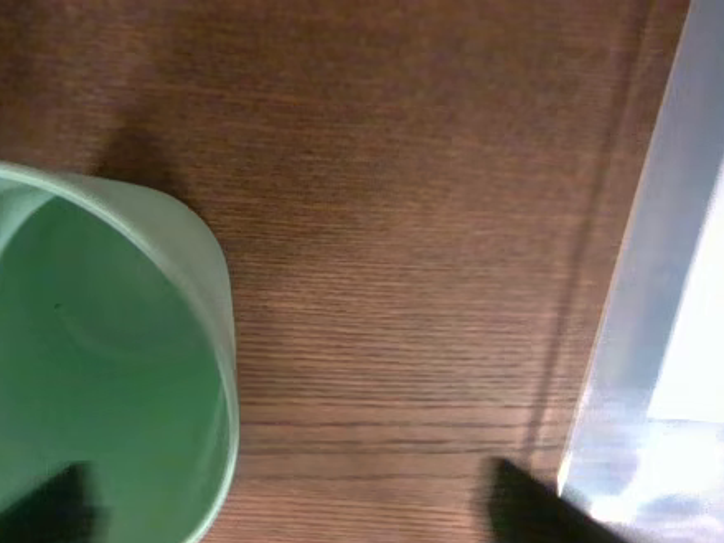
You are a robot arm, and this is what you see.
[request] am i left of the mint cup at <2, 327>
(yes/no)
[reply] No
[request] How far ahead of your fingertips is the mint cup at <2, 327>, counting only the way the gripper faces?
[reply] 0.061 meters
